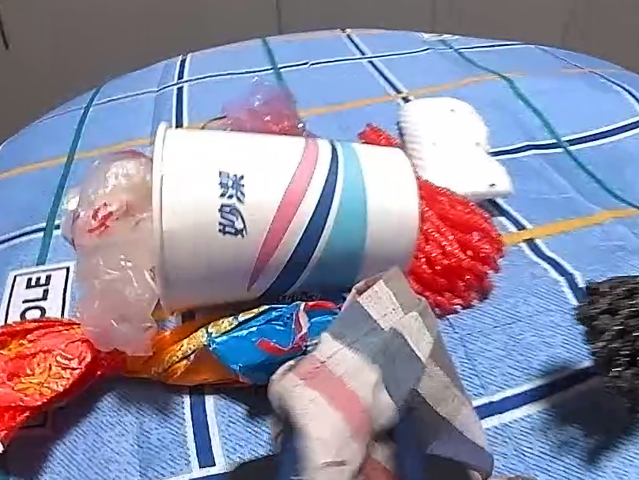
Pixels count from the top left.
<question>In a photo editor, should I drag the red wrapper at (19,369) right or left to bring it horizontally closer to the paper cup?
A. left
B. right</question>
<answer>B</answer>
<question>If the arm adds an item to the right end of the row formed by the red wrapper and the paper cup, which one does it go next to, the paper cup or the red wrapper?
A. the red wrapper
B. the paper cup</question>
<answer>B</answer>
